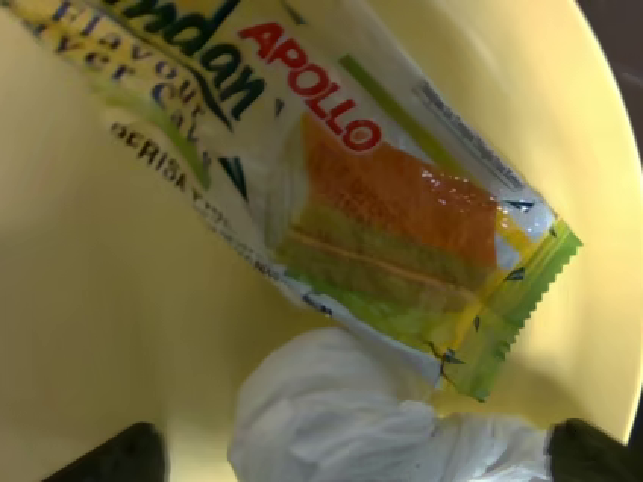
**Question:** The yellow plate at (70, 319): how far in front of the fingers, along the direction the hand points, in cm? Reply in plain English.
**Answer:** The approach depth from the fingertips to the yellow plate at (70, 319) is about 0.9 centimetres.

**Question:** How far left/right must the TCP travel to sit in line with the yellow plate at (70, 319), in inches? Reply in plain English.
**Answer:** Centering the tool tip on the yellow plate at (70, 319) calls for a sideways translation of 2.1 inches left.

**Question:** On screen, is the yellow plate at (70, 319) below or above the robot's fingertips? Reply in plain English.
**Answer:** The yellow plate at (70, 319) appears above the robot's fingertips in the photo.

